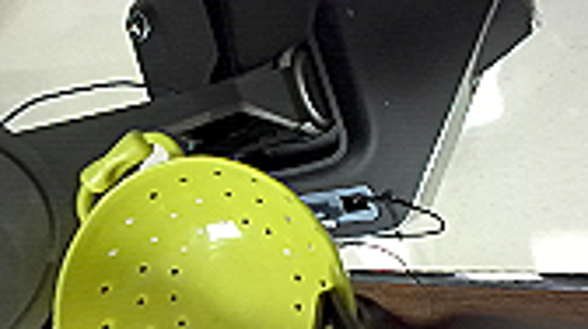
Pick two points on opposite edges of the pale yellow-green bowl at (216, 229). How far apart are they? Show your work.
Real size ≈ 11.2 cm
Edge pixels: (78, 229), (323, 229)
Size in the image = 323 - 78 = 245 px
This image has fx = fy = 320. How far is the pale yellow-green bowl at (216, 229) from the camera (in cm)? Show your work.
Distance from the camera = focal length · real size / size in the image = 320 · 11.2 / 245 = 14.6 cm
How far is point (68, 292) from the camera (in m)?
0.144
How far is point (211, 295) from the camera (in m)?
0.155
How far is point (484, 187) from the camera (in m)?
0.682
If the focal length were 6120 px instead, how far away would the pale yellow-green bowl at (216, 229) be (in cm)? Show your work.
Distance from the camera = focal length · real size / size in the image = 6120 · 11.2 / 245 = 279.8 cm
